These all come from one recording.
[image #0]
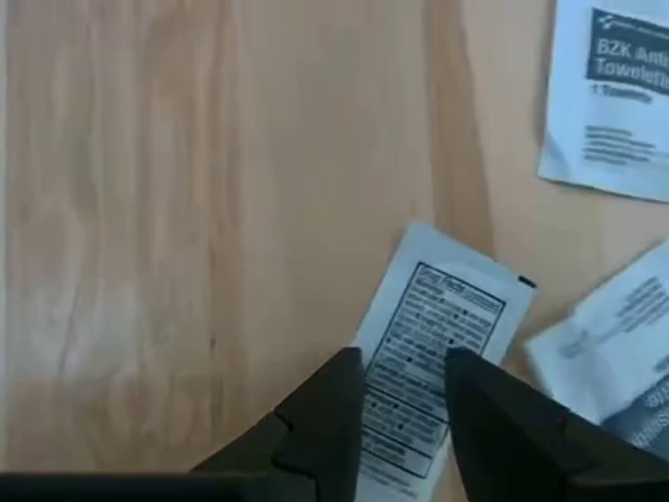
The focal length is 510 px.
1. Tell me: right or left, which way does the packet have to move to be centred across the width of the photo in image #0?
left
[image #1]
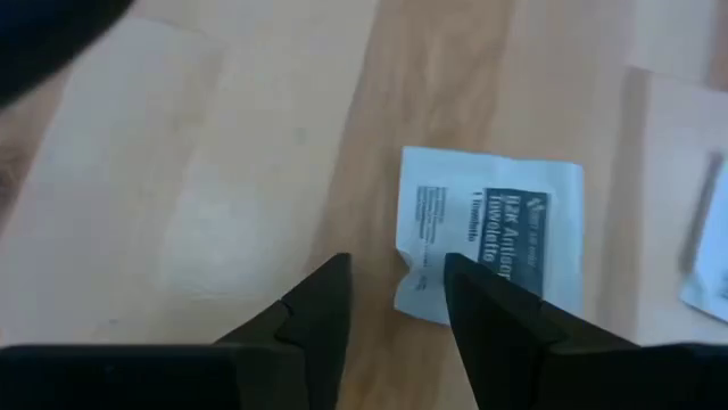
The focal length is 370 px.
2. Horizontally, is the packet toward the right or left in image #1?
right
